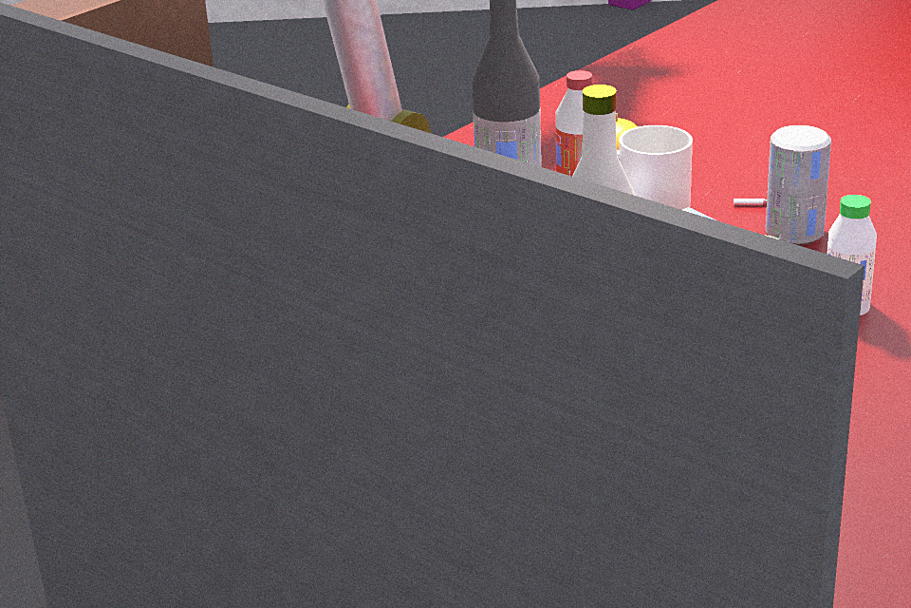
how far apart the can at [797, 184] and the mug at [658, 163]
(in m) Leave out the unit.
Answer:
0.16
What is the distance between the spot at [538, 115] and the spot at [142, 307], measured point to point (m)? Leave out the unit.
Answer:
0.56
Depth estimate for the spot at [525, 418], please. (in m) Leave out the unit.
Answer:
1.13
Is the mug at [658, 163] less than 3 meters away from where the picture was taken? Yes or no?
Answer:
Yes
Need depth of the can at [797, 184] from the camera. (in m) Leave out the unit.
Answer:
1.74
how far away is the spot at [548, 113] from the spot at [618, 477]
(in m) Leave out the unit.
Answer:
1.13
